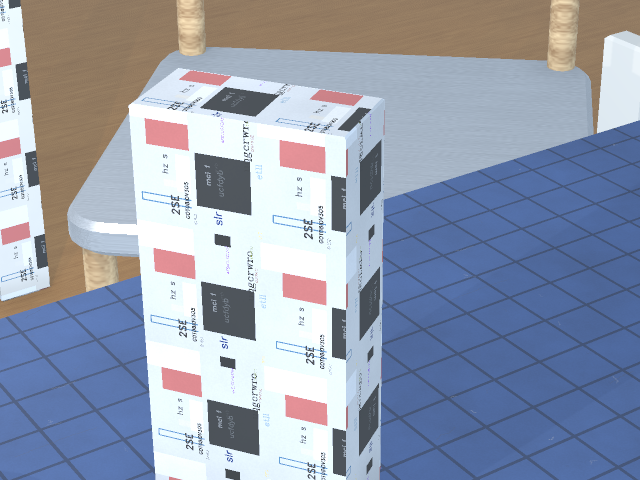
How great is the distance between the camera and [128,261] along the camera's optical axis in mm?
2147

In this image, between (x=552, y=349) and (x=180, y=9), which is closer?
(x=552, y=349)

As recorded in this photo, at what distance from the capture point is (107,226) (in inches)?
48.89

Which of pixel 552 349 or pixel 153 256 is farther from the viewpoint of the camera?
pixel 552 349

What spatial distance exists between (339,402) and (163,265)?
0.285 ft

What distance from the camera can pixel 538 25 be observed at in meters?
2.988

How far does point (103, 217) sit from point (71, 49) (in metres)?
1.702

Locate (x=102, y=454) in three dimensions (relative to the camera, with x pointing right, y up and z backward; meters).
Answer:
(-0.098, -0.097, -0.690)

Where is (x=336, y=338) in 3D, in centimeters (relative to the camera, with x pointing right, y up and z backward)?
(0.6, -3.7, -57.8)

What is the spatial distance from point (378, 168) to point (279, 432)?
0.115 meters

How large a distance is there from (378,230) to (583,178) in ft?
1.243

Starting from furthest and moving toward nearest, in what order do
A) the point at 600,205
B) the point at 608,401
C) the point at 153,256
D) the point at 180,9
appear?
1. the point at 180,9
2. the point at 600,205
3. the point at 608,401
4. the point at 153,256

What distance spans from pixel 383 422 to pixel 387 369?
0.046 metres

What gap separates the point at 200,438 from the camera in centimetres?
62.7

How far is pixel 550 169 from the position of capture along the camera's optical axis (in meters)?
0.953

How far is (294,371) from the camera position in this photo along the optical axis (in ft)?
1.945

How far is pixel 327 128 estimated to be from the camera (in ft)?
1.789

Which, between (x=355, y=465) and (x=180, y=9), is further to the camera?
(x=180, y=9)

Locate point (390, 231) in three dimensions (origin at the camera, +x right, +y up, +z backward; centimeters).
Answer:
(4.1, 0.5, -88.1)

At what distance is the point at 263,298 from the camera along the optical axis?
22.95 inches

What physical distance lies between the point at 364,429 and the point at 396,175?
0.713m

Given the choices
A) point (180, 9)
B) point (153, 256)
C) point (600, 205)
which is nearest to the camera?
point (153, 256)

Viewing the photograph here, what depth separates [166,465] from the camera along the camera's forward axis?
2.105 ft
